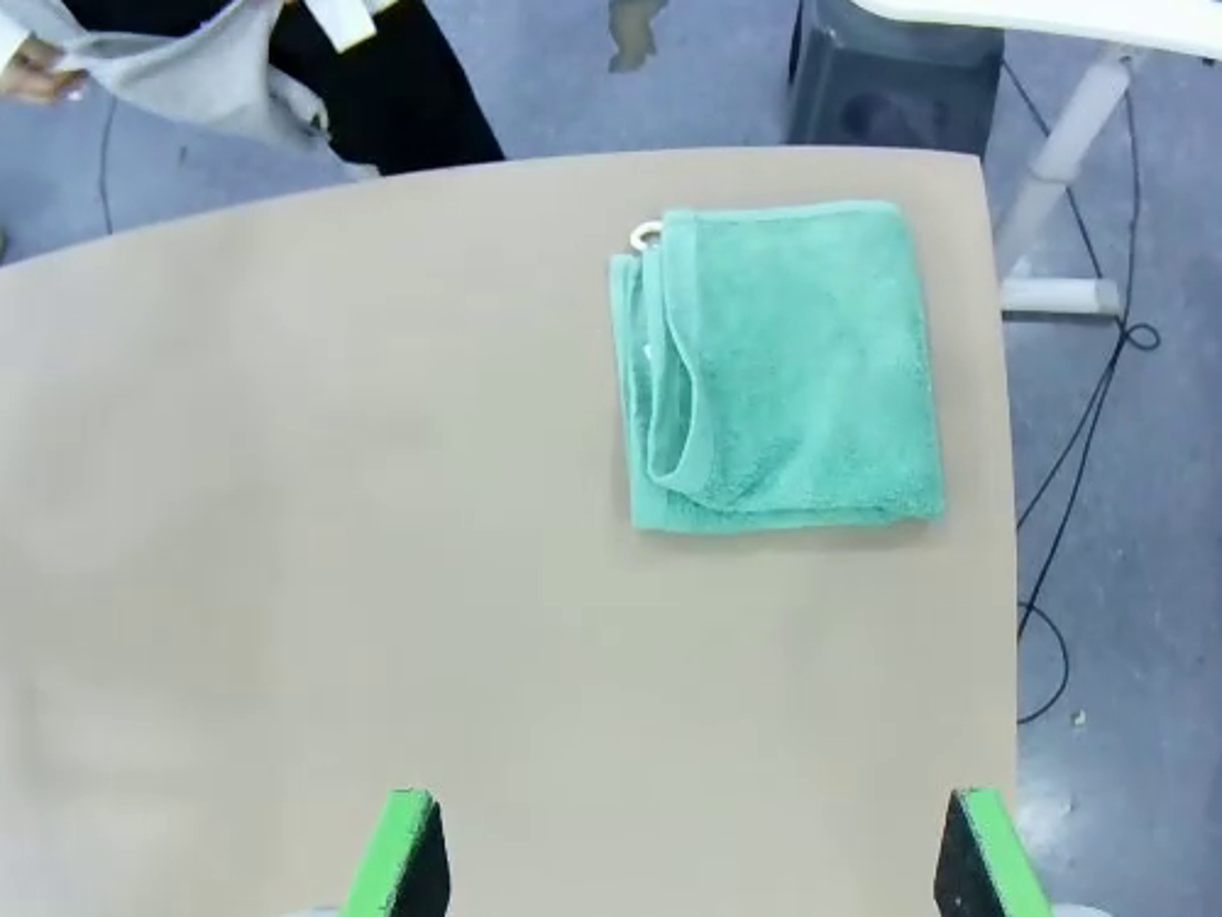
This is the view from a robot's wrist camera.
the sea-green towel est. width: 17 cm
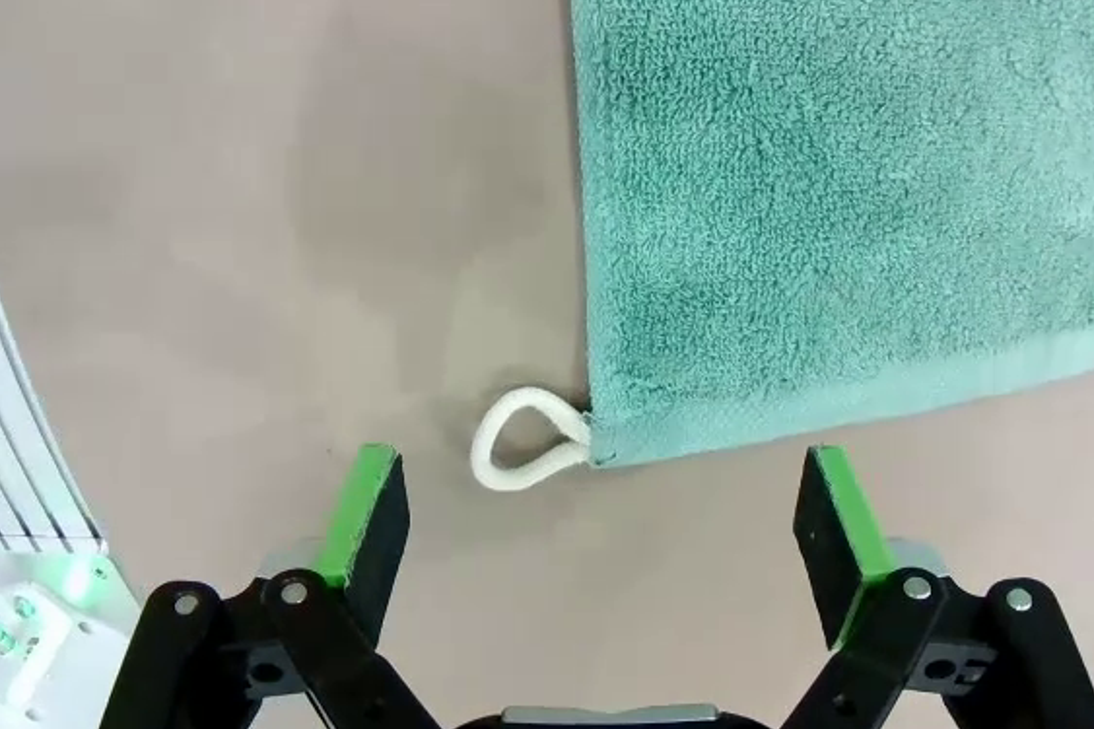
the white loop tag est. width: 3 cm
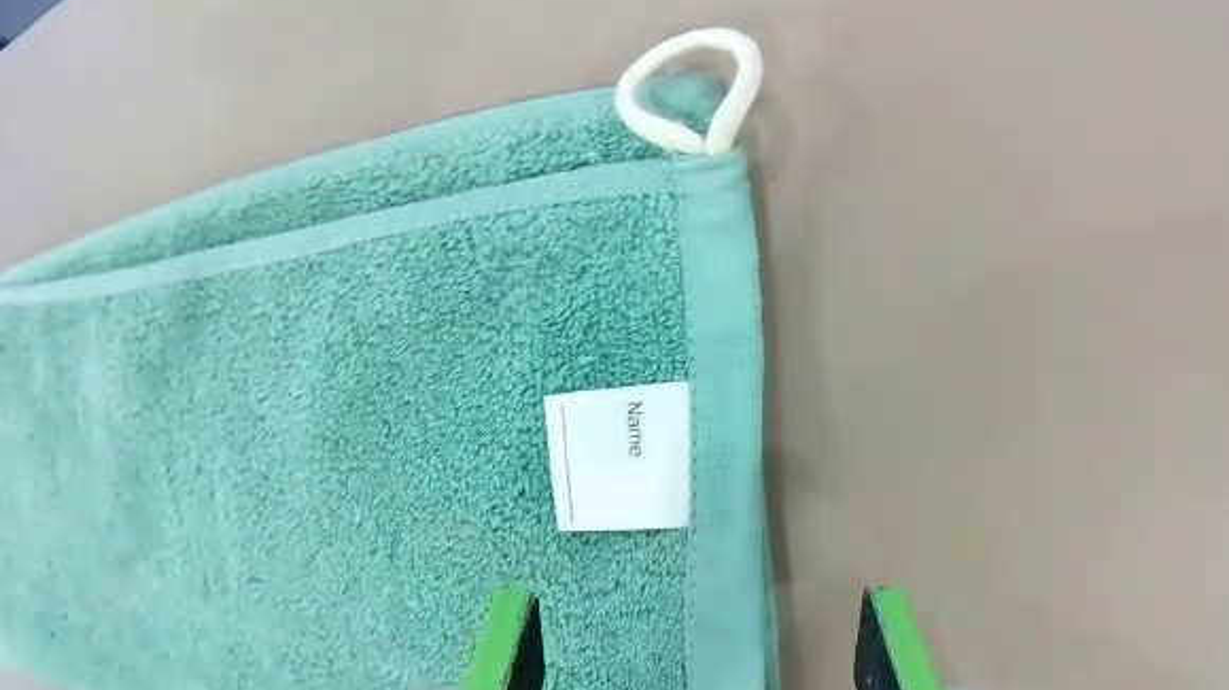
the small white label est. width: 3 cm
